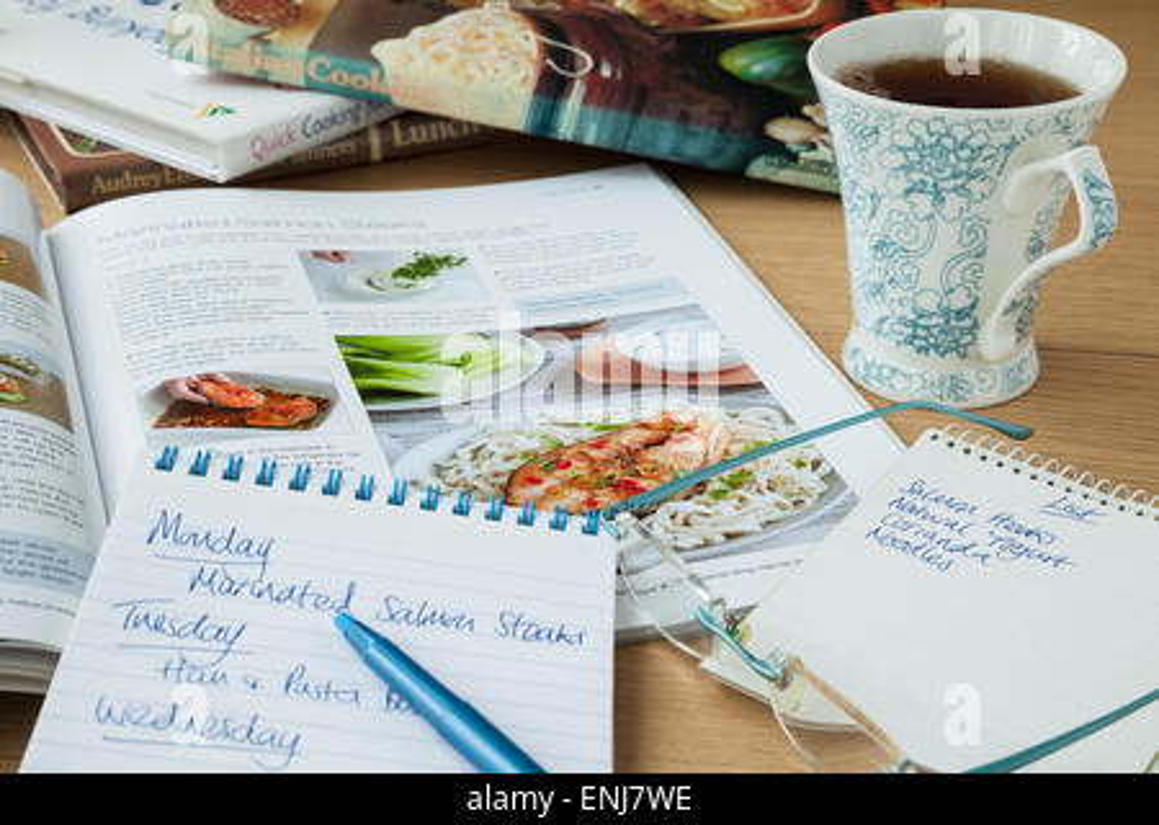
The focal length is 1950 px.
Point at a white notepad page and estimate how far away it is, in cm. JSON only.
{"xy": [282, 658], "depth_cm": 42.7}
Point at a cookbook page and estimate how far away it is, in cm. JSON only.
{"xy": [488, 351], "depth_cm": 54.8}
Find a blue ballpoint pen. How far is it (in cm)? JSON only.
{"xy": [439, 702], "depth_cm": 41.6}
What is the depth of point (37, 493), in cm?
47.1
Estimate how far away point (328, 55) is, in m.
0.642
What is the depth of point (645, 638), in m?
0.454
